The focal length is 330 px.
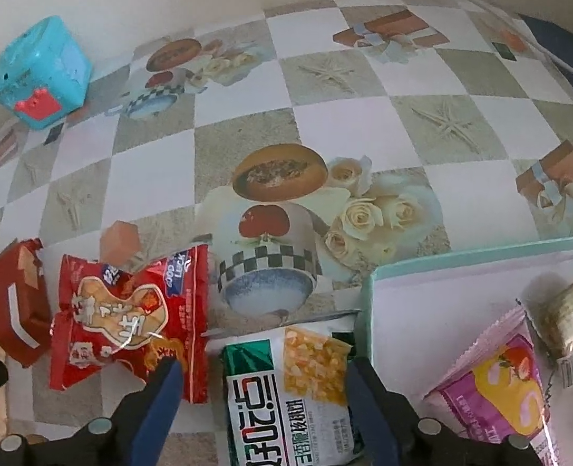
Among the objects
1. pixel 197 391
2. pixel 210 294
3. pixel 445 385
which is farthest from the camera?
pixel 210 294

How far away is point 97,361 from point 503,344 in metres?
0.178

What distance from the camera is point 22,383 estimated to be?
0.149 meters

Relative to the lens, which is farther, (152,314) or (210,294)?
(210,294)

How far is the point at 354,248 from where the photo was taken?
6.38 inches

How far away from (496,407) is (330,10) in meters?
0.318

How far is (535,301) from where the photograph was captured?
13.4 centimetres

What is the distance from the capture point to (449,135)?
18.5 cm

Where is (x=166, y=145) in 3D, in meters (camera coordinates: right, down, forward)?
(-0.081, -0.062, 0.207)

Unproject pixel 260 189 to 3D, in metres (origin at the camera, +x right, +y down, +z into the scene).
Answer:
(-0.014, -0.024, 0.182)

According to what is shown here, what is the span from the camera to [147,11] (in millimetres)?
246

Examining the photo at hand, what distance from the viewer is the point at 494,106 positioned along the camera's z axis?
0.636 feet

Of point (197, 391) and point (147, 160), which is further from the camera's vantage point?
point (147, 160)

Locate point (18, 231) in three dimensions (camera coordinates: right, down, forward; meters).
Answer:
(-0.219, -0.010, 0.201)

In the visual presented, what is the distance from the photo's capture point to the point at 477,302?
0.457ft

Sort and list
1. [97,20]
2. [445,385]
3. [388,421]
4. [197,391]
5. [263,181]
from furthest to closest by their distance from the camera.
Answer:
[97,20] → [263,181] → [197,391] → [445,385] → [388,421]

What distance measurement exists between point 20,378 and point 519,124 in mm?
401

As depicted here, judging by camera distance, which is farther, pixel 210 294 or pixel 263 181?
pixel 263 181

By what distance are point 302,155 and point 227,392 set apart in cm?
13.5

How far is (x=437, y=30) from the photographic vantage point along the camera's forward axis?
234 millimetres

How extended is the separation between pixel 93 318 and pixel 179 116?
155 mm

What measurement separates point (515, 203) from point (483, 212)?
0.091ft

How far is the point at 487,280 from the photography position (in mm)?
142
